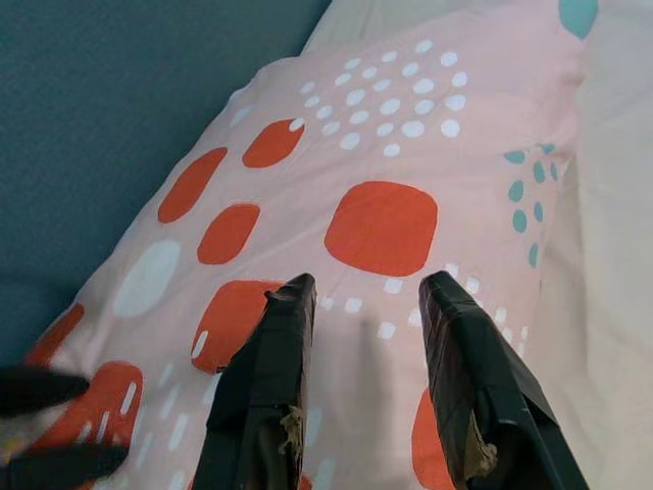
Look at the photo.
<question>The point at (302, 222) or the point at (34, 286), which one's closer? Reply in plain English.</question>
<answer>Comparing the point at (34, 286) and the point at (302, 222), the smaller distance from the camera belongs to the point at (302, 222).</answer>
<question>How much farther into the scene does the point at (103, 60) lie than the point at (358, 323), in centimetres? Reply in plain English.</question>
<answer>The depth gap between the point at (358, 323) and the farther point at (103, 60) is 15.1 cm.</answer>
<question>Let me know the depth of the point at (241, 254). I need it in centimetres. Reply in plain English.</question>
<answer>The camera is separated from the point at (241, 254) by 22.7 cm.</answer>
